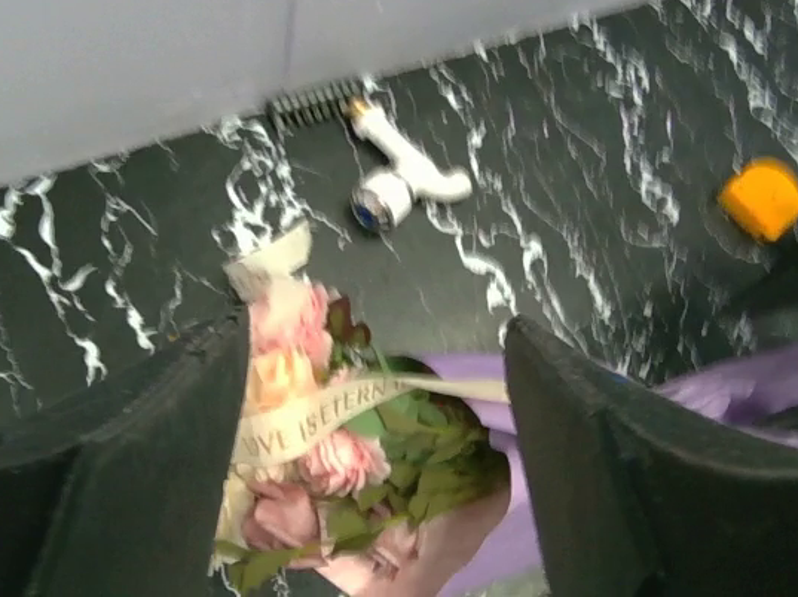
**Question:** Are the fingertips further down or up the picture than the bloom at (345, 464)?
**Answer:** In the picture, the fingertips appear further up.

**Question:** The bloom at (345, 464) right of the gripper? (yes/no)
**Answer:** No

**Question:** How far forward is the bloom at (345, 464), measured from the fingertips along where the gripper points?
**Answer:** About 0.046 meters, forward only.

